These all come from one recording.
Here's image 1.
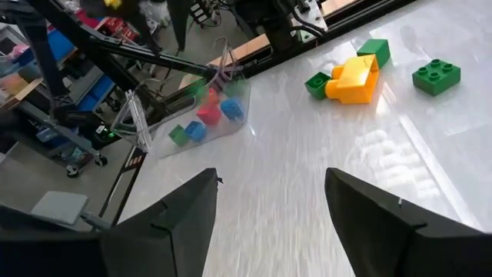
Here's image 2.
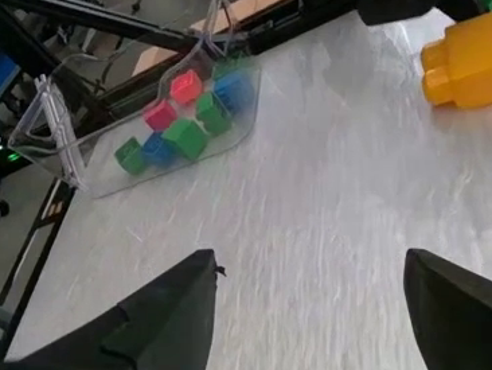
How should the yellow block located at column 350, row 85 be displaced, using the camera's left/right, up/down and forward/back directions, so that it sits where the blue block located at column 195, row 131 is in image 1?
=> 23.0 centimetres left, 5.6 centimetres down, 14.0 centimetres forward
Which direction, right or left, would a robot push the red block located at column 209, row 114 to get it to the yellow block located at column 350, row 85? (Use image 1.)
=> right
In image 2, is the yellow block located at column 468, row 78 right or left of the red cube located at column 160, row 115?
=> right
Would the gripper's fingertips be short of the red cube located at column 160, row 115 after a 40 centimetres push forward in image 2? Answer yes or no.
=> no
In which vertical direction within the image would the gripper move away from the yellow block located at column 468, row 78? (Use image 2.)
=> down
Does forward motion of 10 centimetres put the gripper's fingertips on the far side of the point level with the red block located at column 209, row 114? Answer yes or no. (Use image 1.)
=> no
